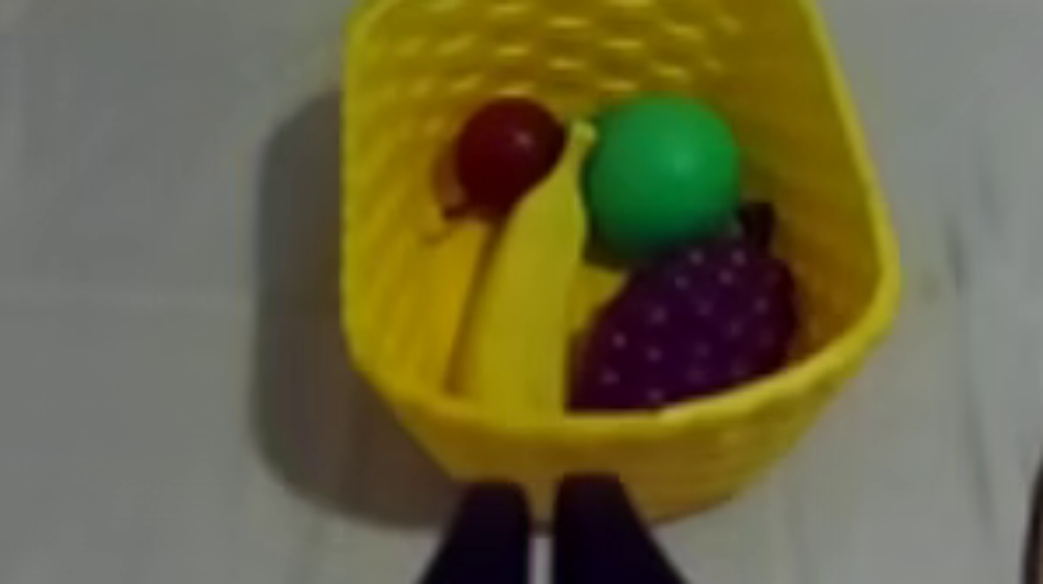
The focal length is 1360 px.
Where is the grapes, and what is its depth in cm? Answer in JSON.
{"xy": [691, 330], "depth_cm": 48.3}
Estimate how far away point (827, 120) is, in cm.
49.7
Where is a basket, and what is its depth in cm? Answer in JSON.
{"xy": [733, 442], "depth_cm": 43.0}
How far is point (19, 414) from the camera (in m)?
0.531
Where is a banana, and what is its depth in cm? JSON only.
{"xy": [523, 298], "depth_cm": 53.5}
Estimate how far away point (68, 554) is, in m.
0.489
